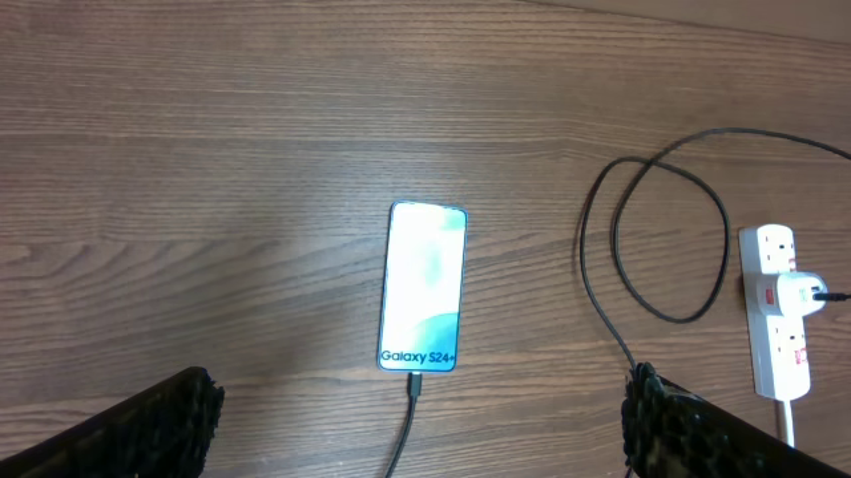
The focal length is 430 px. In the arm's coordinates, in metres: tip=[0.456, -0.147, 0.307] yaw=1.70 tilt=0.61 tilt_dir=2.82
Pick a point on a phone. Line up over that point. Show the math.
Phone: pixel (427, 240)
Spot straight below the gripper: (323, 305)
Error right in the image ≈ 0.094 m
Error up in the image ≈ 0.060 m
Image right, in the arm's axes = (cos(yaw), sin(yaw)) = (cos(1.70), sin(1.70)) = (-0.129, 0.992)
Image up, in the arm's axes = (-sin(yaw), cos(yaw)) = (-0.992, -0.129)
Move = error right × image right + error up × image up = 0.094 × (-0.129, 0.992) + 0.060 × (-0.992, -0.129) = (-0.072, 0.086) m
Goal = tip + move = (0.456, -0.147) + (-0.072, 0.086) = (0.384, -0.061) m
Distance to move = √((-0.072)² + 0.086²) = 0.112 m
Lined up before the move (within 0.02 m)? 0.112 ≥ 0.02, so no
